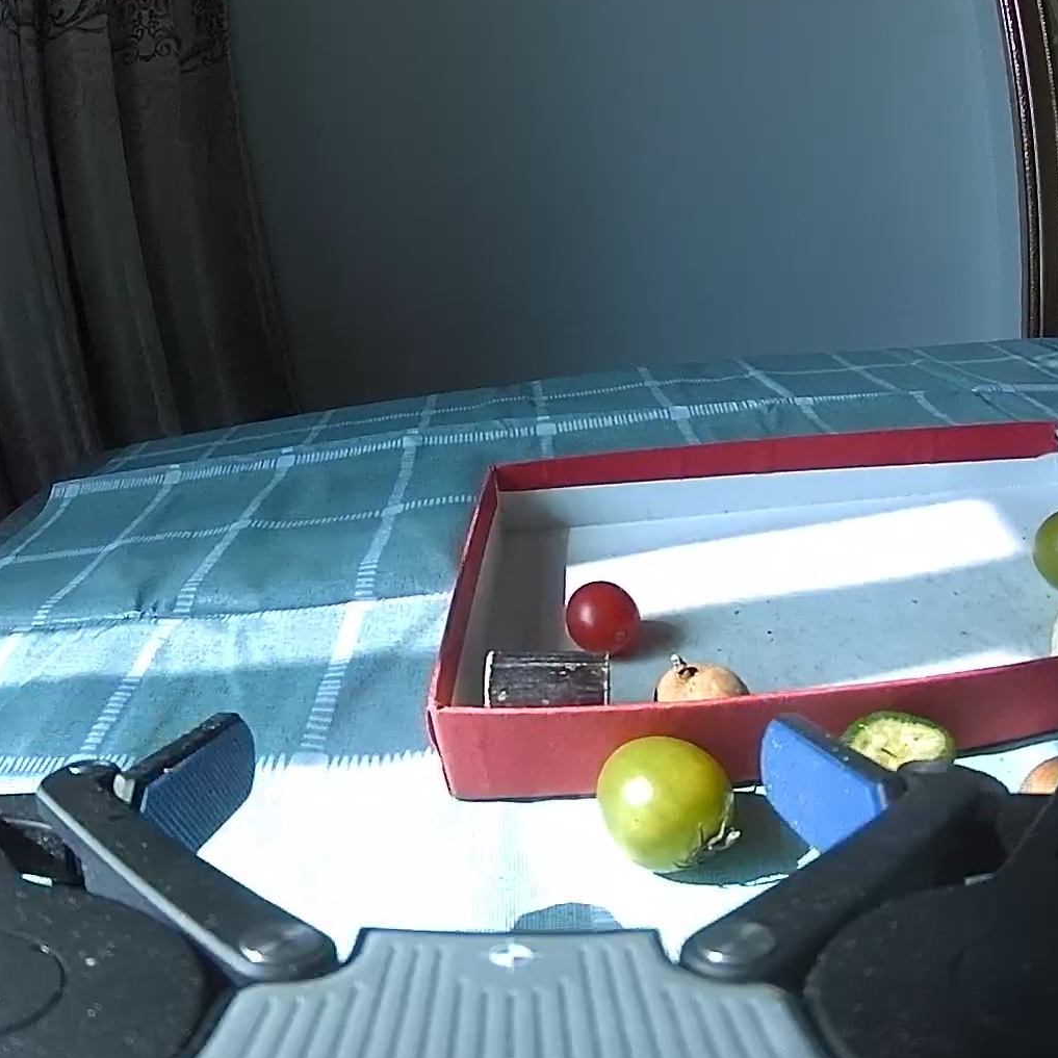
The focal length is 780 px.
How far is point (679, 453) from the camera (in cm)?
35.7
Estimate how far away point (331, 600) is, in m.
0.333
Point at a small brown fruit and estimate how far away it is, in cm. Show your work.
Pixel: (698, 681)
Endpoints: (660, 680), (736, 675)
Apparent span = √((736 - 660)² + (680 - 675)²) = 76 px
Physical span ≈ 2.2 cm
Distance from the camera = focal length × physical span / apparent span = 780 × 2.2 / 76 = 22.6 cm
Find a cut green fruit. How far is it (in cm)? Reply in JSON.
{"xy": [896, 739], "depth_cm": 17.4}
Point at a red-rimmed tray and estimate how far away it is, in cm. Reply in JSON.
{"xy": [740, 458], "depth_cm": 35.5}
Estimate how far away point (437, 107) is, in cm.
108.9
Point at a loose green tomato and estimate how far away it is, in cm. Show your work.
Pixel: (667, 804)
Endpoints: (615, 840), (713, 757)
Apparent span = √((713 - 615)² + (840 - 757)²) = 128 px
Physical span ≈ 3.0 cm
Distance from the camera = focal length × physical span / apparent span = 780 × 3.0 / 128 = 18.3 cm
